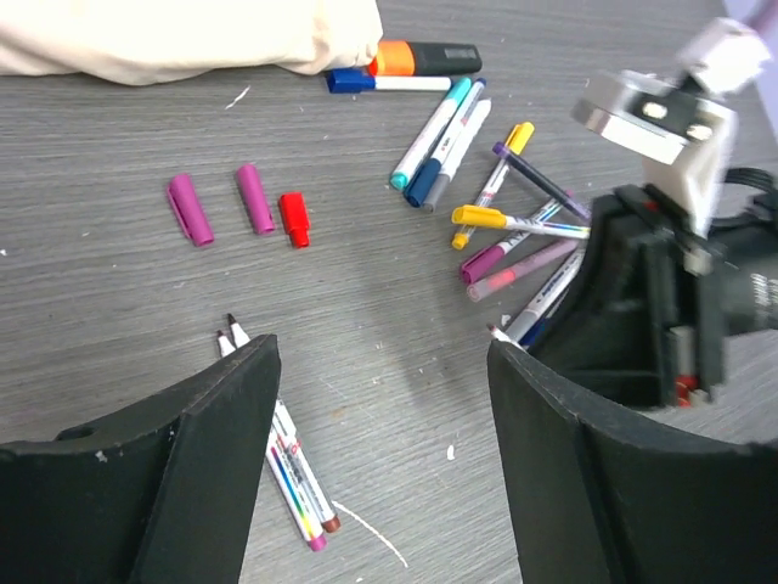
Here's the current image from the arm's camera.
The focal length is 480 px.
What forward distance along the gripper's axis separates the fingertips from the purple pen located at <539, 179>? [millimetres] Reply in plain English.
Looking down the gripper's axis, the fingertips are behind the purple pen located at <539, 179> by 232 millimetres.
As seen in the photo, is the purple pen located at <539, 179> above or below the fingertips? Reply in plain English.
In the photo, the purple pen located at <539, 179> is above the fingertips.
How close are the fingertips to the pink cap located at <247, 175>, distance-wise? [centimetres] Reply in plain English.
The distance from the fingertips to the pink cap located at <247, 175> is 18.0 centimetres.
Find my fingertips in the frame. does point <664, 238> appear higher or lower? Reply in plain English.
In the frame, point <664, 238> appears higher than the fingertips.
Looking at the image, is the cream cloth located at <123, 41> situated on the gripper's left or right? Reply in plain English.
The lateral correction needed for the cream cloth located at <123, 41> is to the left.
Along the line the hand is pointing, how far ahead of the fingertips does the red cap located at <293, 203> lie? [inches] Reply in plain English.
The red cap located at <293, 203> lies ahead of the gripper tips, along the gripper axis, by 5.8 inches.
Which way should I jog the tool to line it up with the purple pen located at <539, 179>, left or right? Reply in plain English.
With the gripper as reference, the purple pen located at <539, 179> sits to the right.
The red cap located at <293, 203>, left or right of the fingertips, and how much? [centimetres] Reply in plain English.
The left-right offset of the red cap located at <293, 203> with respect to the end effector is 5.7 centimetres left.
